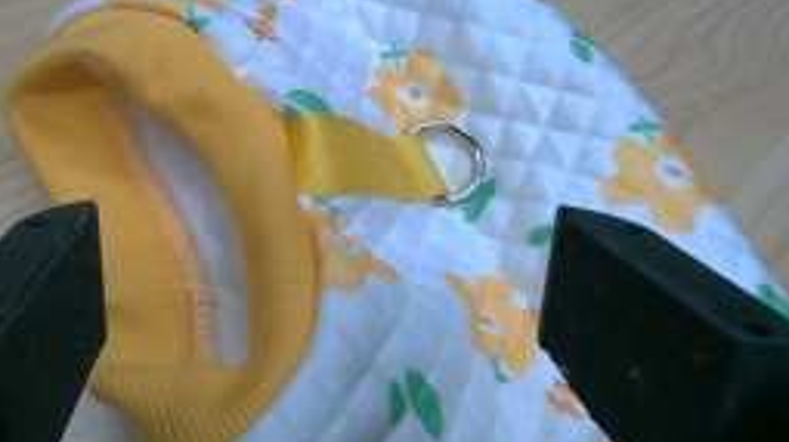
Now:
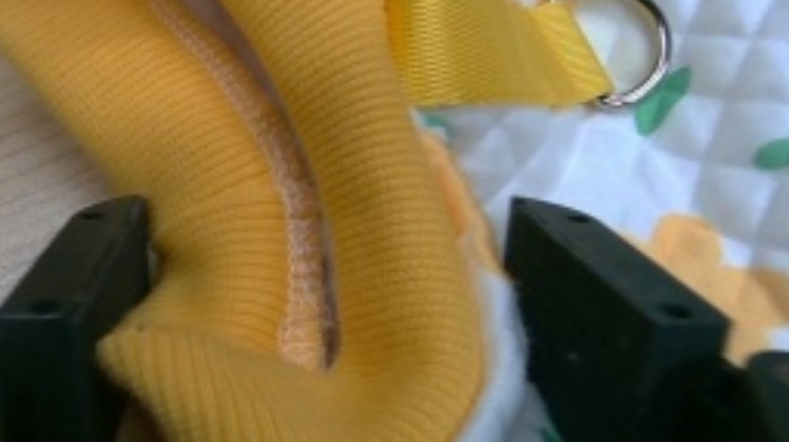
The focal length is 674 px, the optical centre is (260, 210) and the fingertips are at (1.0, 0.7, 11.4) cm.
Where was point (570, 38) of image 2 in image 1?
[420, 158]
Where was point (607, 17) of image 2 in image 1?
[446, 145]
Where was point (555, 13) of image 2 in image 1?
[410, 142]
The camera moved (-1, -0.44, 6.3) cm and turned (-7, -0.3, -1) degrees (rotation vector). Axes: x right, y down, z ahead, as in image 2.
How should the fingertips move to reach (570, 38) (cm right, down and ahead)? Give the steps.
Same point in image 1: (420, 158)
Lens distortion: small
Without the rotation = (420, 158) rotated by (7, 0.3, 1) degrees = (428, 77)
Shift in x = 428 − 570 = -142 px
Pixels from centre = 428 − 260 = 168 px
Depth = (focal length × move right − pixels from centre × move ahead) ÷ shift = (674 × (-1) − 168 × 6.3) ÷ (-142) = (-674 − 1058.4) ÷ (-142) = -1732.4 ÷ (-142) = 12.2 cm
Right of the camera = (x − centre x) × depth ÷ focal length = (570 − 260) × 12.2 ÷ 674 = 5.6 cm
Down from the camera = (y − centre y) × depth ÷ focal length = (38 − 210) × 12.2 ÷ 674 = -3.1 cm
From the fingertips = (right, down, depth) − fingertips = (5.6, -3.1, 12.2) − (1.0, 0.7, 11.4) = (4.6, -3.8, 0.8) cm
Would closing now pinch that exact spot? no
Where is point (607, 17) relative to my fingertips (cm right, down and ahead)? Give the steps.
Same point in image 1: (446, 145)
Lens distortion: small
Without the rotation = (446, 145) rotated by (7, 0.3, 1) degrees = (455, 64)
Shift in x = 455 − 607 = -152 px
Pixels from centre = 455 − 260 = 195 px
Depth = (focal length × move right − pixels from centre × move ahead) ÷ shift = (674 × (-1) − 195 × 6.3) ÷ (-152) = (-674 − 1228.5) ÷ (-152) = -1902.5 ÷ (-152) = 12.5 cm
Right of the camera = (x − centre x) × depth ÷ focal length = (607 − 260) × 12.5 ÷ 674 = 6.4 cm
Down from the camera = (y − centre y) × depth ÷ focal length = (17 − 210) × 12.5 ÷ 674 = -3.6 cm
From the fingertips = (right, down, depth) − fingertips = (6.4, -3.6, 12.5) − (1.0, 0.7, 11.4) = (5.4, -4.3, 1.1) cm
Would closing now pinch that exact spot? no
